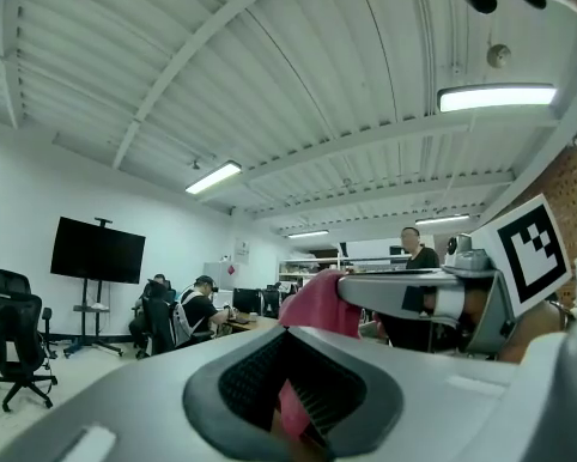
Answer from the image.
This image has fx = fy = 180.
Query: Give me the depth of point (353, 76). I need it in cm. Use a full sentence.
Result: Point (353, 76) lies at roughly 160.7 centimetres from the camera.
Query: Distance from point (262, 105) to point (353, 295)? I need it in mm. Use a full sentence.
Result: Point (353, 295) and point (262, 105) sit about 2565 millimetres from each other.
